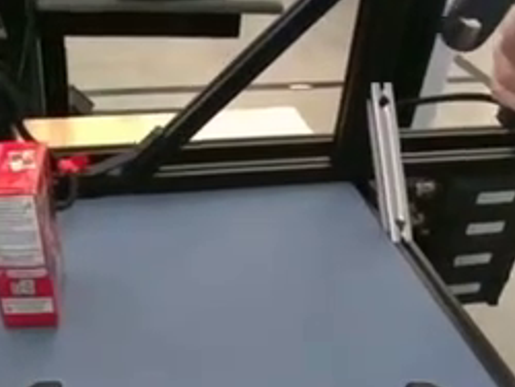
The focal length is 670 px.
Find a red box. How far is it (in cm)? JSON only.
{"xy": [11, 188], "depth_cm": 43.0}
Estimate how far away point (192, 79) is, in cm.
271.2
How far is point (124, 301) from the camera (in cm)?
53.5
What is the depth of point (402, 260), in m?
0.592
